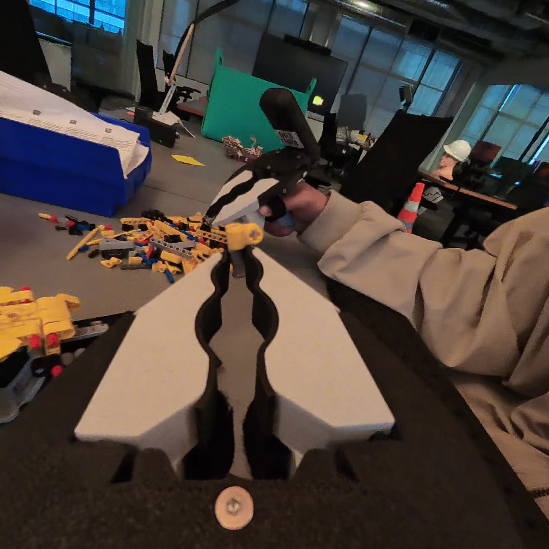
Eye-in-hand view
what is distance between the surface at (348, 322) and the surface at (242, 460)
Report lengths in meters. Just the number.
0.172
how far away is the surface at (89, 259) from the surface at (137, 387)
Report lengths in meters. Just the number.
0.339
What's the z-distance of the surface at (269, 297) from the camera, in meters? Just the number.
0.103
